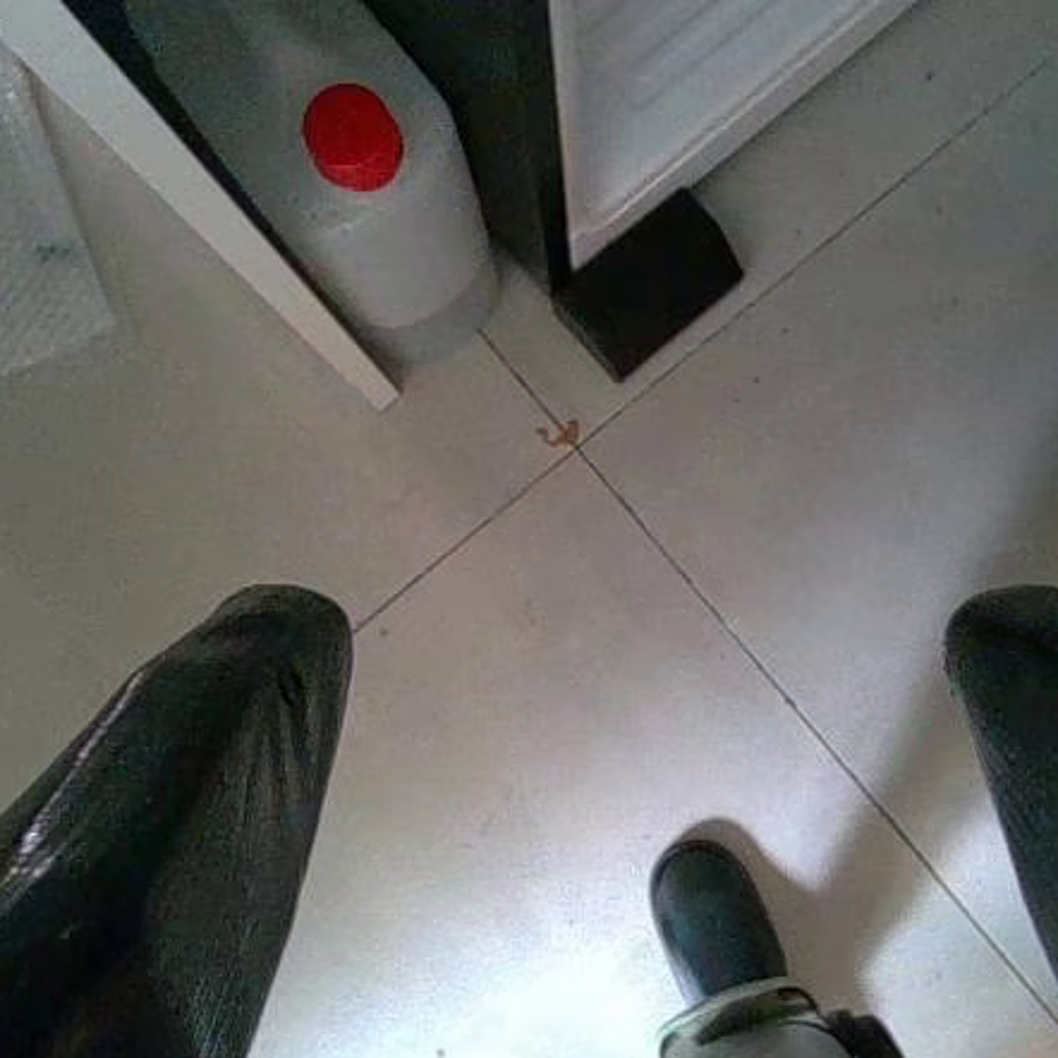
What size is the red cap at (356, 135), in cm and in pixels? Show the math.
Real size ≈ 4.3 cm
Edges: (311, 159), (394, 117)
Size in the image = √((394 - 311)² + (159 - 117)²) = 93 px
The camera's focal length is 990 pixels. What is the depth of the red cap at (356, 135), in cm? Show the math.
Depth = focal length × real size / size in the image = 990 × 4.3 / 93 = 45.8 cm
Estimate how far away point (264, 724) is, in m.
0.077
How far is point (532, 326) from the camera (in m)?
0.666
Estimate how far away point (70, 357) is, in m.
0.660
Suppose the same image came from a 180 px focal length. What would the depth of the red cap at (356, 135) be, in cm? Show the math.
Depth = focal length × real size / size in the image = 180 × 4.3 / 93 = 8.3 cm
